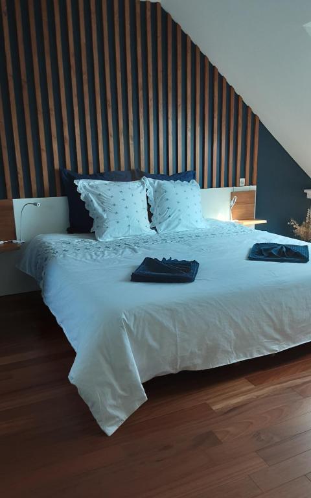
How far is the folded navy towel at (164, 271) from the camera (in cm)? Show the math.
Edge pixels: (135, 269), (197, 273)
Physical span ~ 35.8 cm
Span in the image = sqrt((197 - 135)**2 + (273 - 269)**2) = 62 px
Focal length ~ 400 px
Distance from the camera = focal length * physical span / span in the image = 400 * 35.8 / 62 = 231.0 cm
